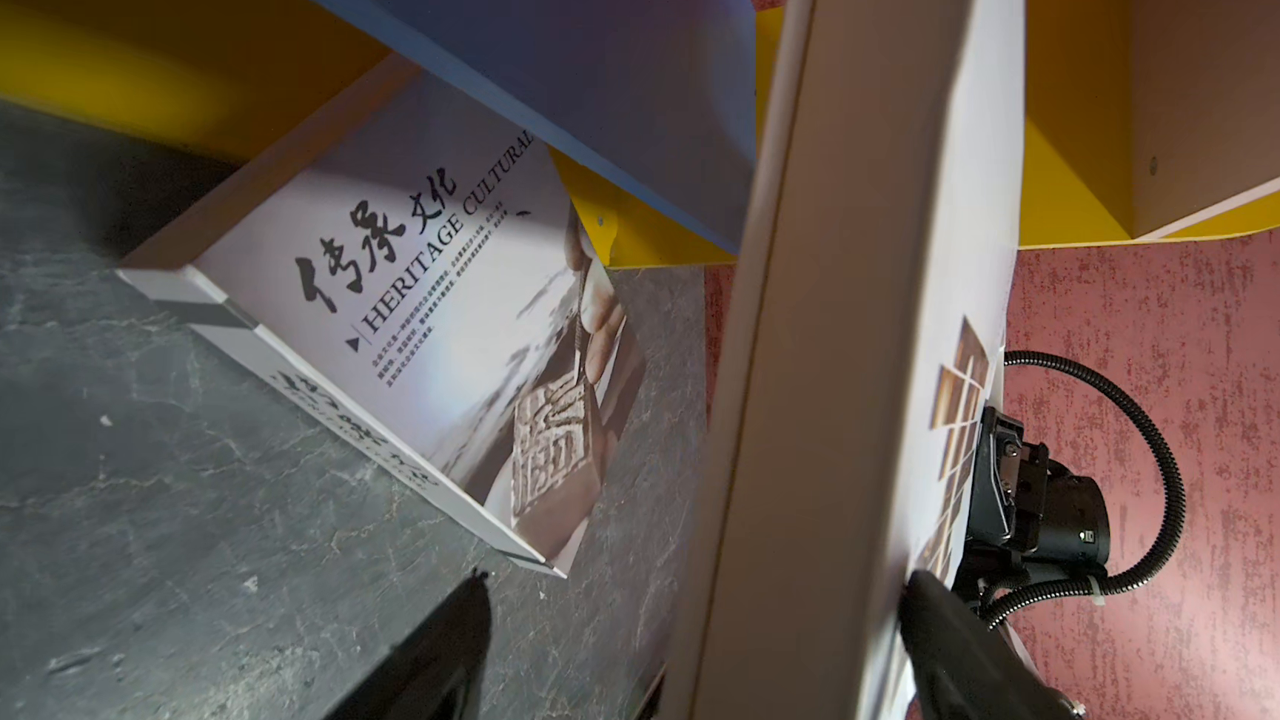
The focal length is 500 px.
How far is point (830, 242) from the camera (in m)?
0.07
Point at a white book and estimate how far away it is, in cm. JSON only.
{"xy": [387, 268], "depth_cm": 20.7}
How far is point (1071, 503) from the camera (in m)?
0.34
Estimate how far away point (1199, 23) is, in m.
0.26
